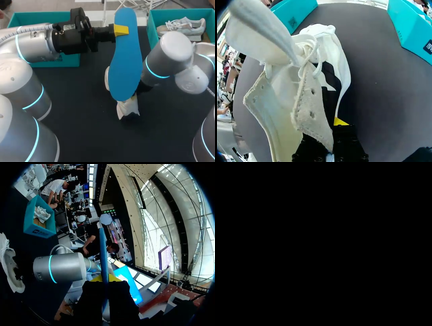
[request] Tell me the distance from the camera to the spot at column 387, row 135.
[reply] ~11.2 cm
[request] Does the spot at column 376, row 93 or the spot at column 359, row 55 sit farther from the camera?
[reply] The spot at column 359, row 55
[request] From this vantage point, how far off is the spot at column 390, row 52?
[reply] ~16.7 cm
